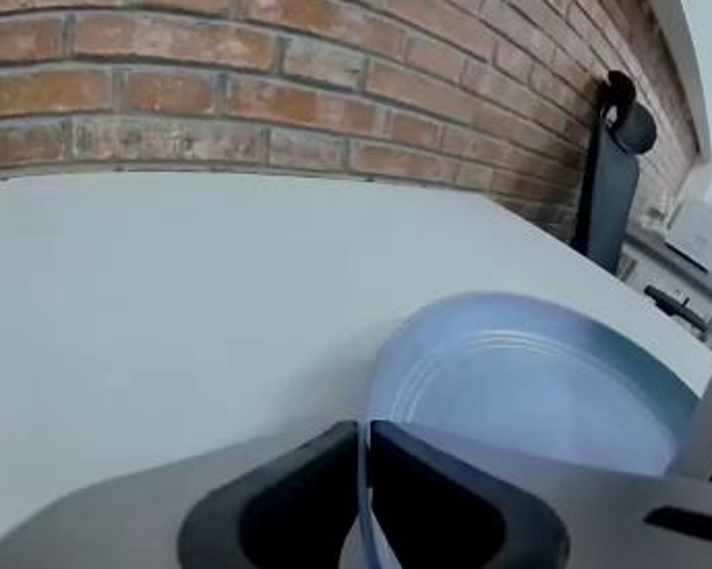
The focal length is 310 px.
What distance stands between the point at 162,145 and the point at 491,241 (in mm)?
445

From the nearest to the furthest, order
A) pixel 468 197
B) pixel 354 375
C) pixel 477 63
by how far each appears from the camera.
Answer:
1. pixel 354 375
2. pixel 477 63
3. pixel 468 197

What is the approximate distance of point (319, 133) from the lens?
0.412 meters

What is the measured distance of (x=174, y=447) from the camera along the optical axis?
0.114 meters

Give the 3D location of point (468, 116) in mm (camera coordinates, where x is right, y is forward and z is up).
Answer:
(206, 508, 306)

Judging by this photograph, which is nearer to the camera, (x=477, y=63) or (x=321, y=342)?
(x=321, y=342)

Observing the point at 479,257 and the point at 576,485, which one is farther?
the point at 479,257

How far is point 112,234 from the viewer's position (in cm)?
21.8

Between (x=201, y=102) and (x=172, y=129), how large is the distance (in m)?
0.048

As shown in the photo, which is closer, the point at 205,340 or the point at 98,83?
the point at 205,340

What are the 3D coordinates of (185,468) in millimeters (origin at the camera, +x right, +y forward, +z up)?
(-69, 109, -76)

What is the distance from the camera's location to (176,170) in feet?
1.162

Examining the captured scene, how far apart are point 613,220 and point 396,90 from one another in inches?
27.69

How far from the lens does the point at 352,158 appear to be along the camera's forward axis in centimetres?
45.9

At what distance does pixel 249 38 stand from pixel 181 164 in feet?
0.579

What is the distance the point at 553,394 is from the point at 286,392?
16.2 centimetres

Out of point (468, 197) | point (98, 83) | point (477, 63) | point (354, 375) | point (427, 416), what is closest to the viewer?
point (427, 416)

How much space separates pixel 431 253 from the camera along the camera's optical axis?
32.8 centimetres

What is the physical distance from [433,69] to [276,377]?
498mm

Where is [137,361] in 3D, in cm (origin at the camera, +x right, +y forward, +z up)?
(-11.2, 14.1, -4.0)

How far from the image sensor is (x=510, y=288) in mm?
301

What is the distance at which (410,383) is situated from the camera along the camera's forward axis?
15.3 cm

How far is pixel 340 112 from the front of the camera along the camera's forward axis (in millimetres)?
406
